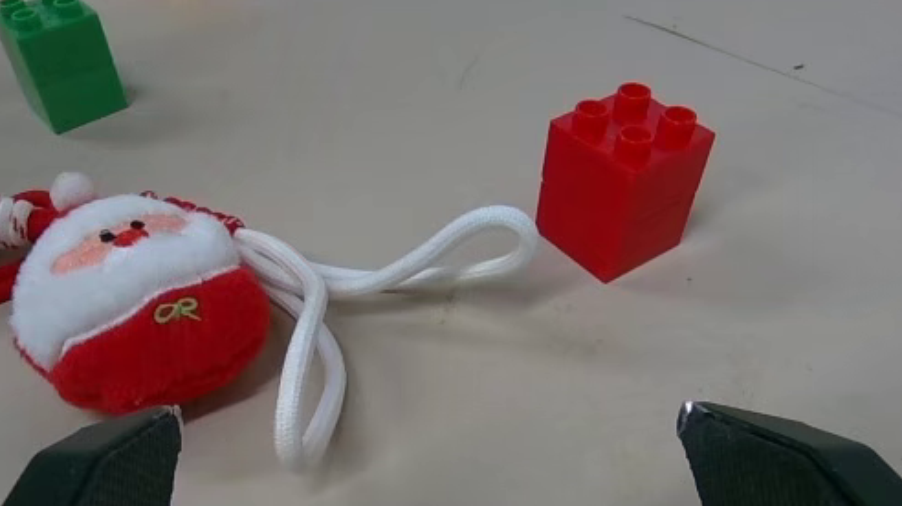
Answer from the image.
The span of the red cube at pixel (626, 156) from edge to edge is thirty-nine millimetres.
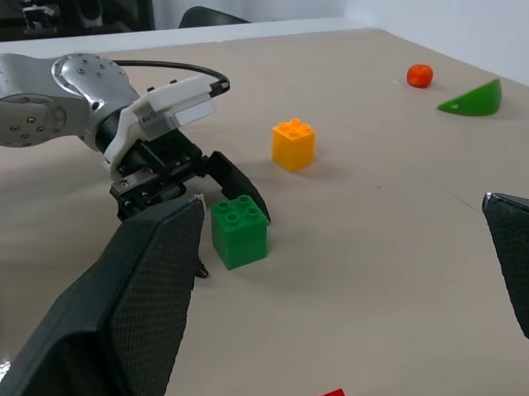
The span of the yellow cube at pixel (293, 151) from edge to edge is thirty-nine millimetres.
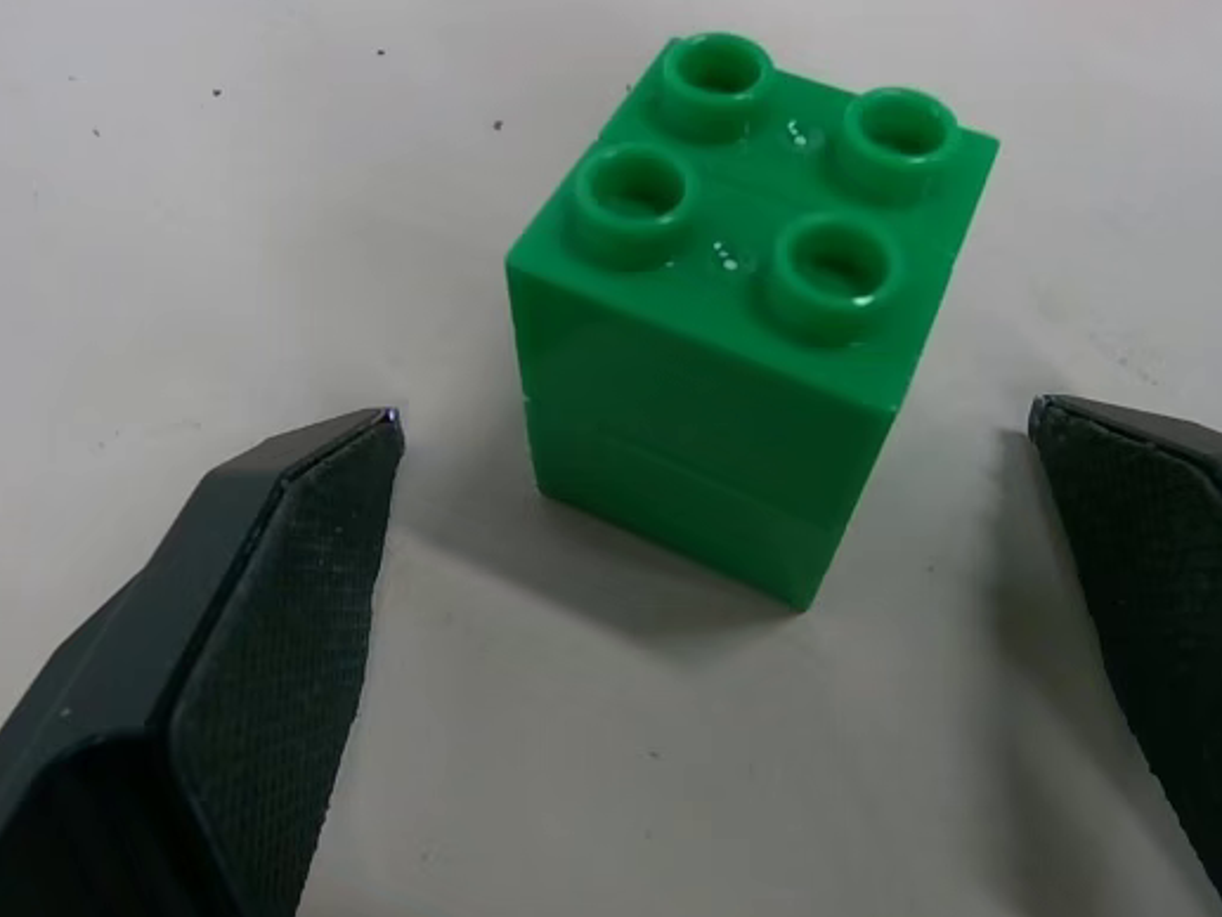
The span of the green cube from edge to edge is thirty-two millimetres.
